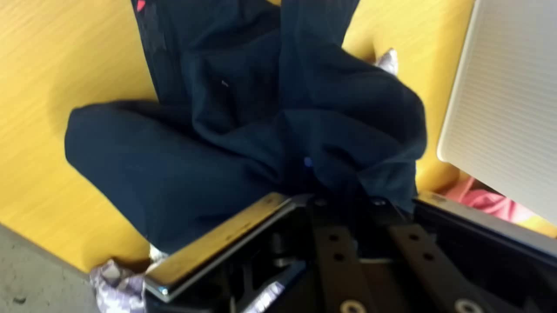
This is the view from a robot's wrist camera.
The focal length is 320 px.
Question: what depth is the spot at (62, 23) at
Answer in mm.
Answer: Roughly 245 mm.

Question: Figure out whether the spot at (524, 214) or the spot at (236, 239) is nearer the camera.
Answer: The spot at (236, 239).

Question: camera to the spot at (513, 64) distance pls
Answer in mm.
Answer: Roughly 302 mm.

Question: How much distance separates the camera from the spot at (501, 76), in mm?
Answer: Roughly 316 mm.

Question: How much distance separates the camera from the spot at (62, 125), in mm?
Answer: Roughly 280 mm.

